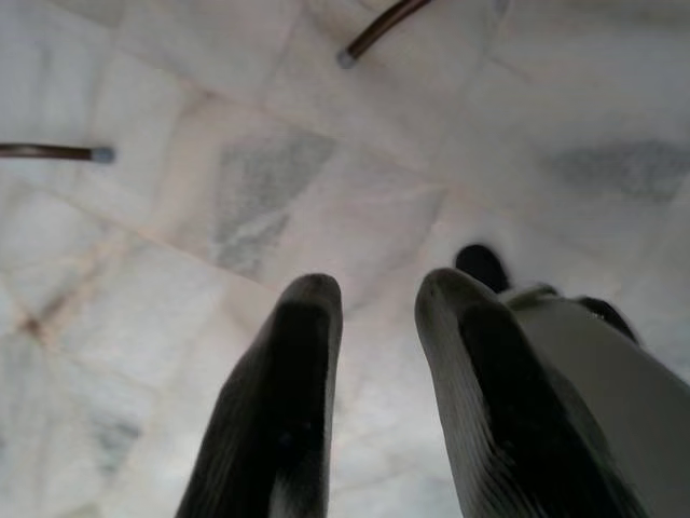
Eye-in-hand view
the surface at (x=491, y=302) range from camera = 7.8 cm
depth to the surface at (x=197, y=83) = 71.4 cm
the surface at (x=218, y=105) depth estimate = 70.5 cm
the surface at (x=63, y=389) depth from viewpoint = 78.7 cm
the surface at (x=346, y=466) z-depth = 68.7 cm
